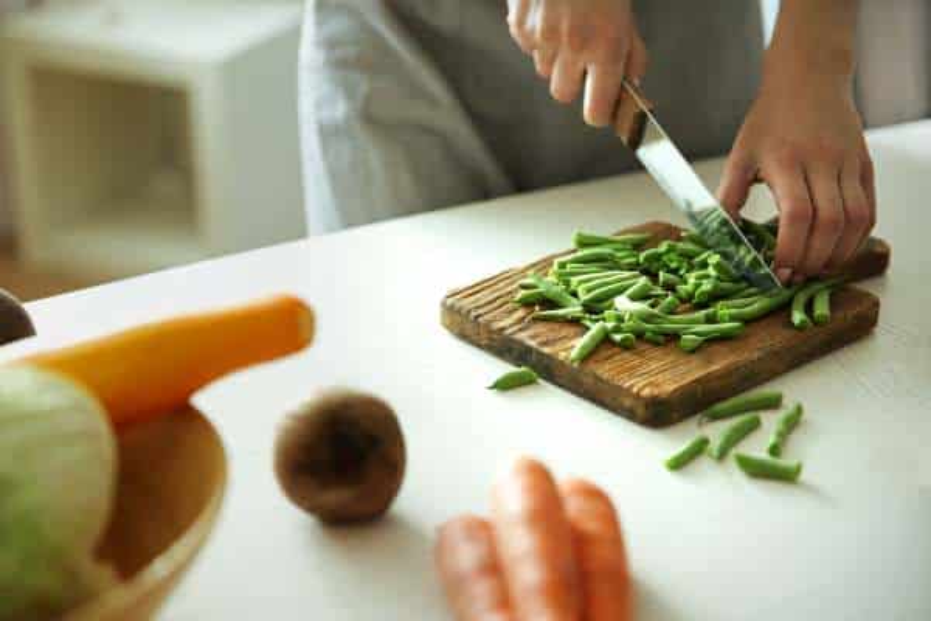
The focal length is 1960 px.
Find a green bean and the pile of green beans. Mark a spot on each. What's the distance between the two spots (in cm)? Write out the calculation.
Green bean: pixel (744, 404), depth ≈ 113.0 cm
Pile of green beans: pixel (663, 292), depth ≈ 123.4 cm
Offset in the image plane ≈ 7.5 cm
Depth offset = 123.4 − 113.0 = 10.4 cm
Distance = √(offset in the image plane² + depth offset²) = √(7.5² + 10.4²) = 12.8 cm
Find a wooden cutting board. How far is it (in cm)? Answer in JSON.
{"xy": [654, 365], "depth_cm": 115.1}
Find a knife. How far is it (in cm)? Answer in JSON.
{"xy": [688, 188], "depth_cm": 126.5}
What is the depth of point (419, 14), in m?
1.463
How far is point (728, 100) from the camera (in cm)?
159.0
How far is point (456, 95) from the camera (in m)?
1.504
